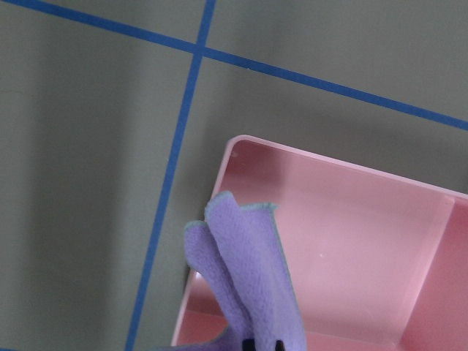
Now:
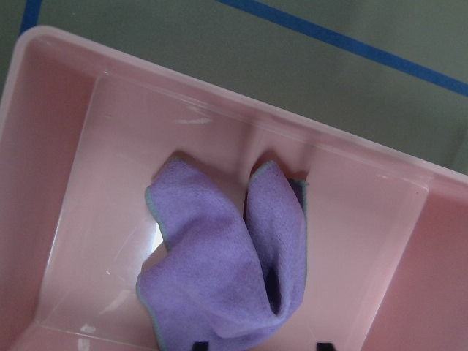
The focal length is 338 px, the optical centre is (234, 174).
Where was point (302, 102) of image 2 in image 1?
[362, 148]
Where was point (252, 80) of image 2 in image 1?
[328, 136]
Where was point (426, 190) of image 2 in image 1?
[453, 201]
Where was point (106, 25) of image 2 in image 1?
[232, 108]
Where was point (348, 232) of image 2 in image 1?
[397, 236]
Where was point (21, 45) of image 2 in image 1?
[229, 147]
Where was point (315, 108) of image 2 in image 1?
[371, 152]
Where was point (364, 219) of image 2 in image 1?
[408, 226]
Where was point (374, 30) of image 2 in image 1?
[411, 96]
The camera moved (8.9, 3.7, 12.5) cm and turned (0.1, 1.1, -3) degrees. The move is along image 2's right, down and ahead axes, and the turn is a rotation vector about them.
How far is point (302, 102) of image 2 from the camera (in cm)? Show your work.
Same point in image 1: (362, 148)
Lens distortion: small
Corrected for the turn = (362, 148) rotated by (-0.1, -1.1, 3) degrees = (356, 155)
Shift in x = 356 − 302 = 54 px
Pixels from centre = 356 − 234 = 122 px
Depth = (focal length × move right − pixels from centre × move ahead) ÷ shift = (338 × 8.9 − 122 × 12.5) ÷ 54 = (3008.2 − 1525) ÷ 54 = 1483.2 ÷ 54 = 27.5 cm
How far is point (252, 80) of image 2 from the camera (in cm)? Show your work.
Same point in image 1: (328, 136)
Lens distortion: small
Corrected for the turn = (328, 136) rotated by (-0.1, -1.1, 3) degrees = (323, 142)
Shift in x = 323 − 252 = 71 px
Pixels from centre = 323 − 234 = 89 px
Depth = (focal length × move right − pixels from centre × move ahead) ÷ shift = (338 × 8.9 − 89 × 12.5) ÷ 71 = (3008.2 − 1112.5) ÷ 71 = 1895.7 ÷ 71 = 26.7 cm
